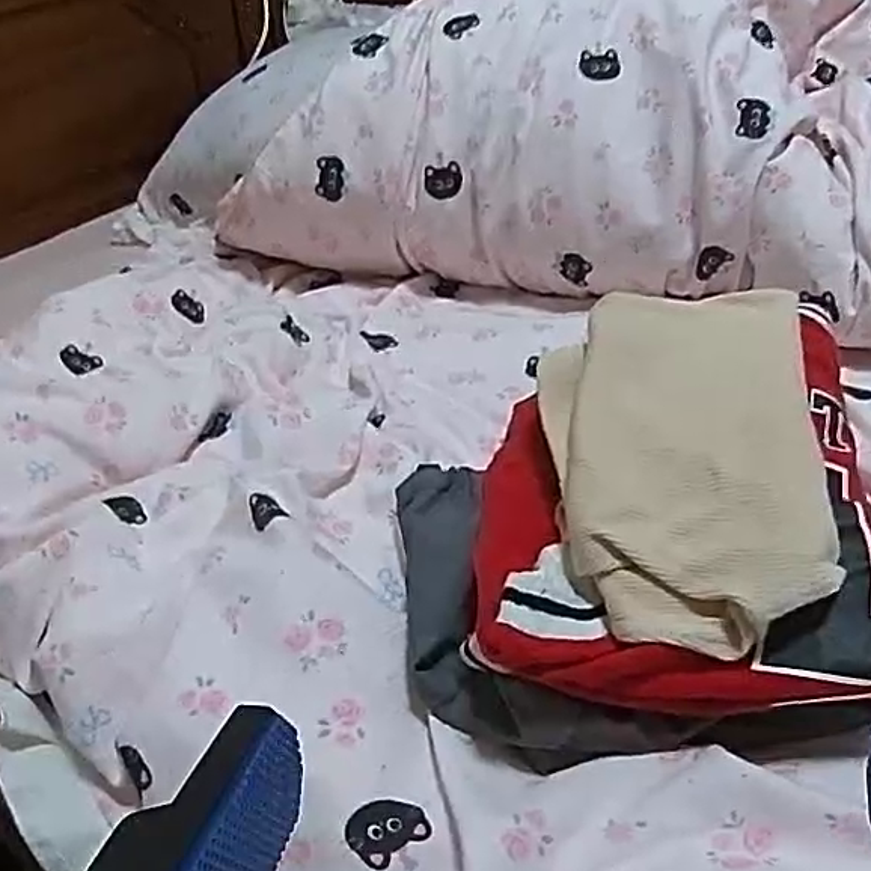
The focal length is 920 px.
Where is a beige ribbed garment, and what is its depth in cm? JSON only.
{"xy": [699, 526], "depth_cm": 35.1}
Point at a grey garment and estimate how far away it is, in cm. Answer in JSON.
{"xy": [556, 730], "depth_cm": 34.6}
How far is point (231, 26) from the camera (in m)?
1.137
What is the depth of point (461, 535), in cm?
41.2
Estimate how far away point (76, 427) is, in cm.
48.2
